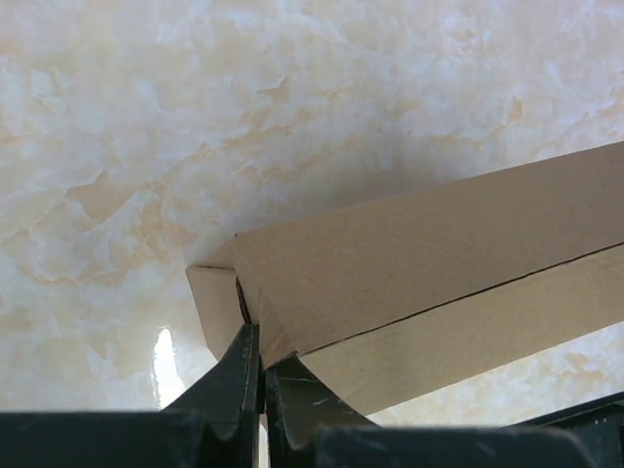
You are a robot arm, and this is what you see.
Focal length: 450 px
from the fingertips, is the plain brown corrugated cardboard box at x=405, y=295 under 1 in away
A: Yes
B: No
B

